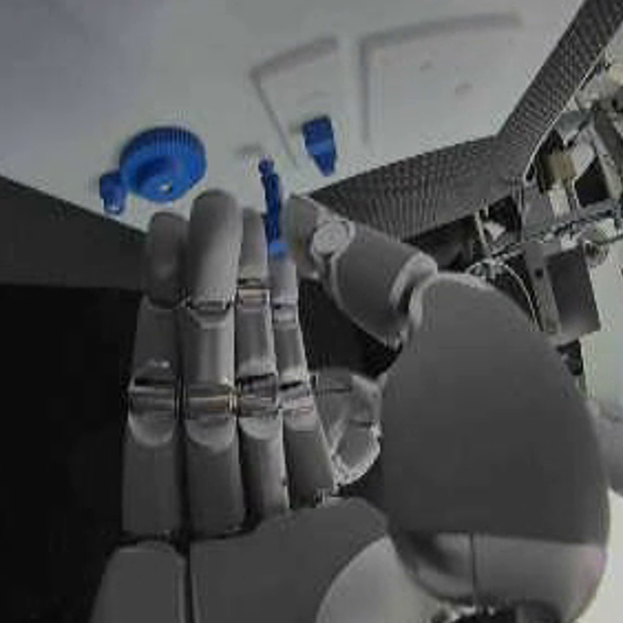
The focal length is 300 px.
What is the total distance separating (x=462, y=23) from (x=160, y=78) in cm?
17.5

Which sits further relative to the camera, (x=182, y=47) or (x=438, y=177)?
(x=438, y=177)

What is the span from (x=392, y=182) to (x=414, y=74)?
183mm

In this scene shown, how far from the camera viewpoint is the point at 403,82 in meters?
0.182

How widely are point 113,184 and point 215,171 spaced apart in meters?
0.080

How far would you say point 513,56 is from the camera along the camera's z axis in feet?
0.529

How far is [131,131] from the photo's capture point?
0.152 meters

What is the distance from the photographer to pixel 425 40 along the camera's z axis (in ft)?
0.480

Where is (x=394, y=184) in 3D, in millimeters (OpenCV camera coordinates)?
(104, -132, 360)

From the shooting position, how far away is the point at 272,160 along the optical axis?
0.781 feet

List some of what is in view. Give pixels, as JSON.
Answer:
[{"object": "thin blue pin", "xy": [270, 199]}]

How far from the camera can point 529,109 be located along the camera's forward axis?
9.56 inches

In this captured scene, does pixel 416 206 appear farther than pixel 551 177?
No

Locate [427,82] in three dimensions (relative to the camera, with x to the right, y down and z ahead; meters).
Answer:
(0.082, -0.137, 0.186)

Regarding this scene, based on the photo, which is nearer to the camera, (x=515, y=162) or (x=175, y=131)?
(x=175, y=131)

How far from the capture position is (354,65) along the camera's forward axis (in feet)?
0.533

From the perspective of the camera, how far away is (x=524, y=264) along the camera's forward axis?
3.367ft

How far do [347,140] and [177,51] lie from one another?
156mm
